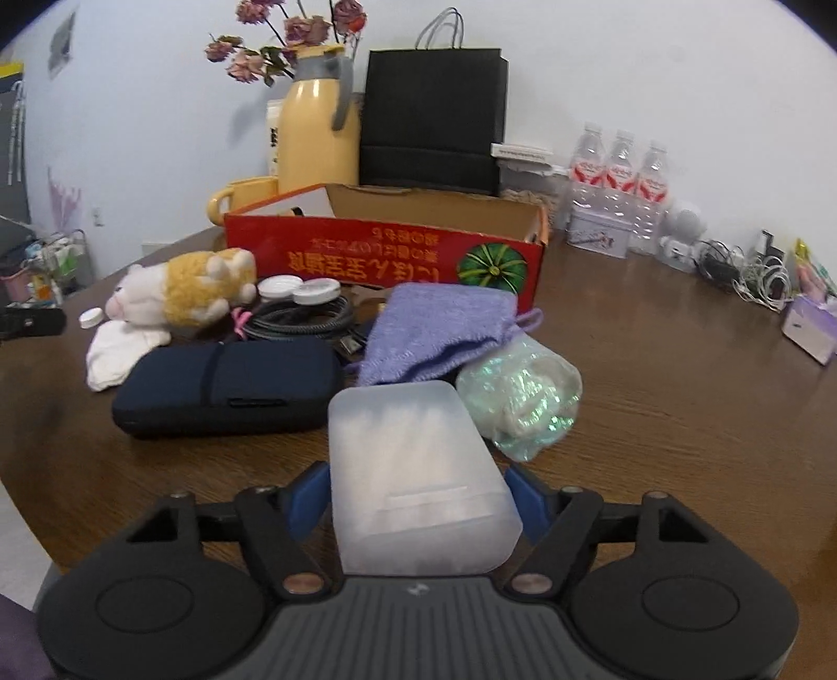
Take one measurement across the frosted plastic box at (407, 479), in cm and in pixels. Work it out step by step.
Physical size: about 5.2 cm
Edge pixels: (332, 484), (500, 474)
Size in pixels = sqrt((500 - 332)^2 + (484 - 474)^2) = 168 px
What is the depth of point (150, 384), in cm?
18.8
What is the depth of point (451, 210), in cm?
50.7
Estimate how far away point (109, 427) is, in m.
0.191
